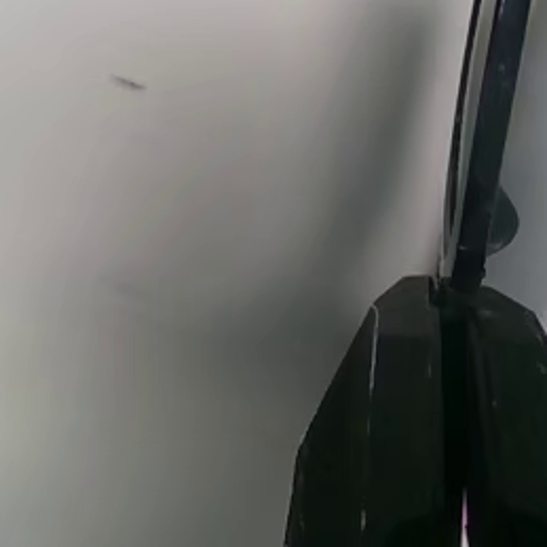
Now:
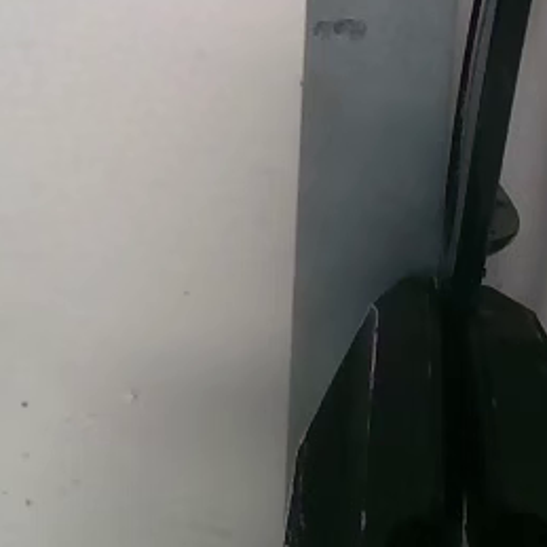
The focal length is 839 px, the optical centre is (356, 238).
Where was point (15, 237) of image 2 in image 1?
[251, 35]
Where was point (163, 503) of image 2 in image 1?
[294, 291]
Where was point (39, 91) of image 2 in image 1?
out of view
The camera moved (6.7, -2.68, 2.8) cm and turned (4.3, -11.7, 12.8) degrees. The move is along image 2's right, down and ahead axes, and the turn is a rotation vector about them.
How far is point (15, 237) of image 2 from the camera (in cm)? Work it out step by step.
Match in image 1: (251, 35)
Lens distortion: small
Without the rotation = (251, 35) rotated by (-4.3, 11.7, -12.8) degrees = (387, 110)
Disparity in x = 387 − 15 = 372 px
Pixels from centre = 387 − 356 = 31 px
Depth = (focal length × move right − pixels from centre × move ahead) / disparity = (839 × 6.7 − 31 × 2.8) / 372 = (5621.3 − 86.8) / 372 = 5534.5 / 372 = 14.9 cm
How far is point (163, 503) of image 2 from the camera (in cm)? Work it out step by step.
Match in image 1: (294, 291)
Lens distortion: small
Without the rotation = (294, 291) rotated by (-4.3, 11.7, -12.8) degrees = (486, 348)
Disparity in x = 486 − 163 = 323 px
Pixels from centre = 486 − 356 = 130 px
Depth = (focal length × move right − pixels from centre × move ahead) / disparity = (839 × 6.7 − 130 × 2.8) / 323 = (5621.3 − 364) / 323 = 5257.3 / 323 = 16.3 cm
